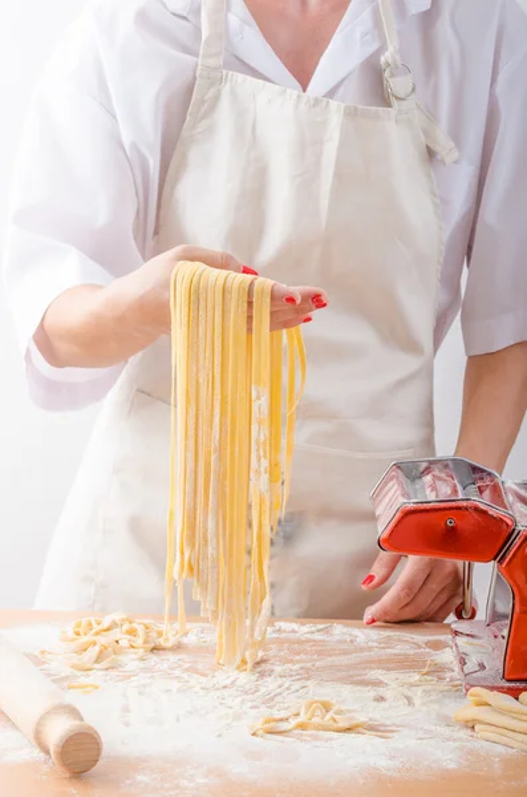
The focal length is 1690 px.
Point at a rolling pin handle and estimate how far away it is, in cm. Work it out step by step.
Location: (68, 739)
Edges: (45, 713), (92, 768)
Span in the image = sqrt((92 - 45)^2 + (768 - 713)^2) = 72 px
Actual span: about 5.8 cm
Distance from the camera = focal length * actual span / span in the image = 1690 * 5.8 / 72 = 136.1 cm
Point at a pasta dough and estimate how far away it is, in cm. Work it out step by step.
Location: (226, 450)
Edges: (226, 271), (230, 666)
Span in the image = sqrt((230 - 226)^2 + (666 - 271)^2) = 395 px
Actual span: about 38.1 cm
Distance from the camera = focal length * actual span / span in the image = 1690 * 38.1 / 395 = 163.0 cm
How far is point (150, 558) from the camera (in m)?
1.87
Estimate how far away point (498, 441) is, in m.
1.99
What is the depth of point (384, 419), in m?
1.96
